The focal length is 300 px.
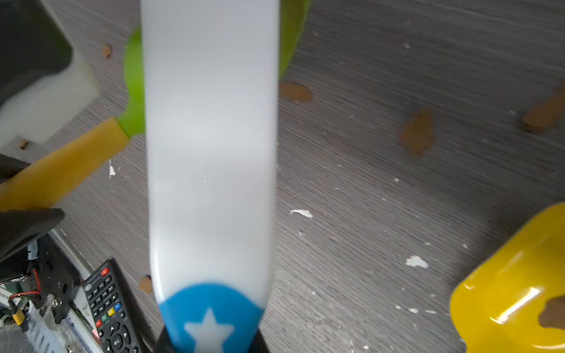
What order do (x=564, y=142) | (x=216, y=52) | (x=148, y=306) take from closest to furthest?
1. (x=216, y=52)
2. (x=564, y=142)
3. (x=148, y=306)

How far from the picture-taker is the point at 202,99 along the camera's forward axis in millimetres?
61

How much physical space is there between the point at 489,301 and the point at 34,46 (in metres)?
0.237

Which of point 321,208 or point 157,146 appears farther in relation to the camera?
point 321,208

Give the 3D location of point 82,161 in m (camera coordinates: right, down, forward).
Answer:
(-0.101, -0.007, 0.135)

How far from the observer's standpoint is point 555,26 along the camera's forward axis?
20.0cm

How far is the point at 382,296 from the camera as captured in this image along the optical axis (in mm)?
221

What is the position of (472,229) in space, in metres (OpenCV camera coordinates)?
(0.107, 0.028, 0.209)

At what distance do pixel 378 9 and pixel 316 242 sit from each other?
158mm

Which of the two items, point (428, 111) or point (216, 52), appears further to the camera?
point (428, 111)

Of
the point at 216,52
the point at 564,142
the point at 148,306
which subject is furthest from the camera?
the point at 148,306

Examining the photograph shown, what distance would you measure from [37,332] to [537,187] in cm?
46.9

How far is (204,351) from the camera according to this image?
0.214 ft

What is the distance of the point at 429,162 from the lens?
0.705 ft

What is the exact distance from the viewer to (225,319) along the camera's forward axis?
66 mm

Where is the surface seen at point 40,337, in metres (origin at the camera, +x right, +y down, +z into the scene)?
(-0.282, 0.178, 0.309)

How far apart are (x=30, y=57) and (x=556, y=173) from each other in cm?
24.5

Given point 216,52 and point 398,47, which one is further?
point 398,47

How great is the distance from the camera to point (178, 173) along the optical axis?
2.46 inches

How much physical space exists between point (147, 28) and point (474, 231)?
0.212 meters

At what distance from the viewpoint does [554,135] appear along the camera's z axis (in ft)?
0.655

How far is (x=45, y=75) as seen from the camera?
5.7 cm
